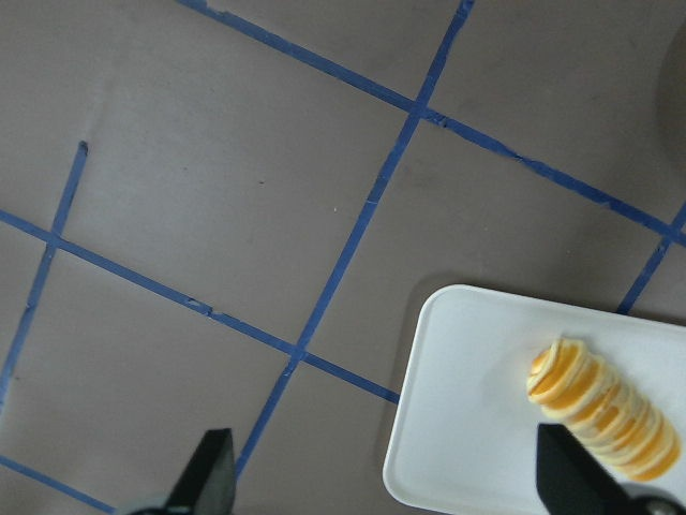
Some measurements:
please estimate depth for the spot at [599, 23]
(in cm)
About 37.6 centimeters from the camera.

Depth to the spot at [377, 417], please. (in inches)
18.1 inches or so.

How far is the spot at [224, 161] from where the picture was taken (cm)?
41.7 centimeters or so.

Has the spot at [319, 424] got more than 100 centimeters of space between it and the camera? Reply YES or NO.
NO

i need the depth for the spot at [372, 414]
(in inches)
Its depth is about 18.1 inches.

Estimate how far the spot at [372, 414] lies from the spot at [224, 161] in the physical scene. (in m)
approx 0.262 meters

